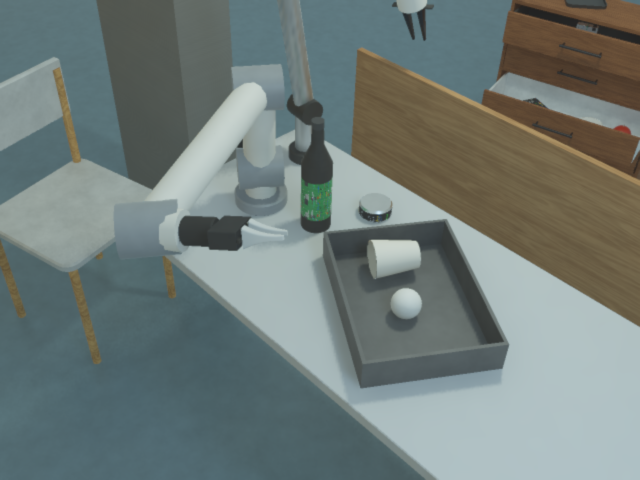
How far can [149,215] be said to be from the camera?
4.397 feet

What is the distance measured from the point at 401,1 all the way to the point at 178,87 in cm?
90.4

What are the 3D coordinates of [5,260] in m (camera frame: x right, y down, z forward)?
(-1.061, 0.069, 2.511)

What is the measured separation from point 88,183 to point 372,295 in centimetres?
129.1

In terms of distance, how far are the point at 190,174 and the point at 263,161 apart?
15.24 inches

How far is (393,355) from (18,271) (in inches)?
73.49

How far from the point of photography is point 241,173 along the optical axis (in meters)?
1.813

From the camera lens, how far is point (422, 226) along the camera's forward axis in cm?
176.7

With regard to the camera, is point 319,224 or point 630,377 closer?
point 630,377

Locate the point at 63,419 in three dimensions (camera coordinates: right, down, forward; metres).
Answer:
(-0.813, 0.569, 2.361)

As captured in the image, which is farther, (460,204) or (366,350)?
(460,204)

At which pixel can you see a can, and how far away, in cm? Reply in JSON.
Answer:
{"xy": [375, 207], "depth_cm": 186.8}

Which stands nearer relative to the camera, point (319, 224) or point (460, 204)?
point (319, 224)

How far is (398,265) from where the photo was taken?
1.677 meters

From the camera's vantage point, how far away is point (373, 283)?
1.707m

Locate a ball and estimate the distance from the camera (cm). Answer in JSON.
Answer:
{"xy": [406, 303], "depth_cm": 158.1}

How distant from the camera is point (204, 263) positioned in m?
1.751

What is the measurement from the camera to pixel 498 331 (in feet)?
4.954

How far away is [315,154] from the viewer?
170.8 centimetres
